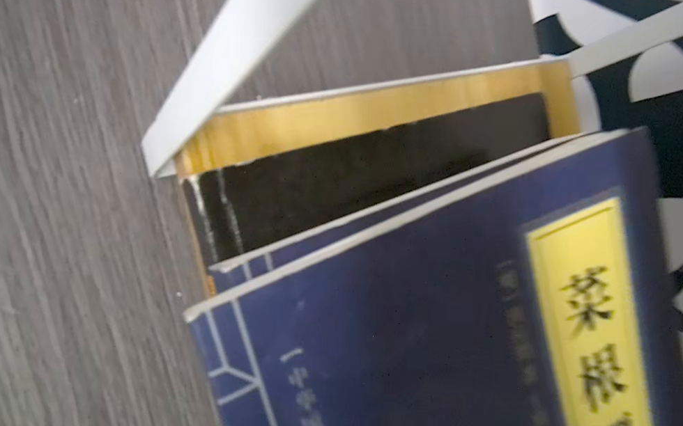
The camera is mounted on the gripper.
measured depth of the navy book at pixel column 393, row 369 - 4.2 inches
real distance the surface at column 83, row 274 to the navy book at pixel column 393, row 369 - 4.1 inches
deeper of the surface at column 255, row 183 and the surface at column 217, row 372 - the surface at column 255, row 183
depth offset the surface at column 83, row 274 relative to the surface at column 272, row 303 - 2.0 inches
lens-to-surface at column 412, row 30 distance - 9.3 inches
